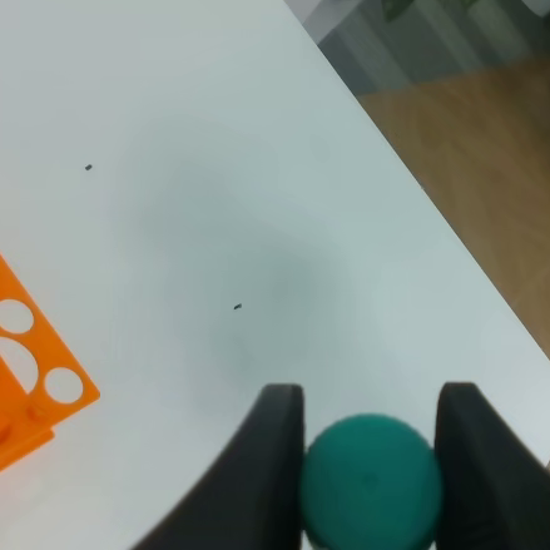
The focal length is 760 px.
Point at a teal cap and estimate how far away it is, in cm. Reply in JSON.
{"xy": [370, 486], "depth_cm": 10.6}
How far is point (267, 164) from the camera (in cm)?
59.5
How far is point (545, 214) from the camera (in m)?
3.068
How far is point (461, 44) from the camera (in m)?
3.501
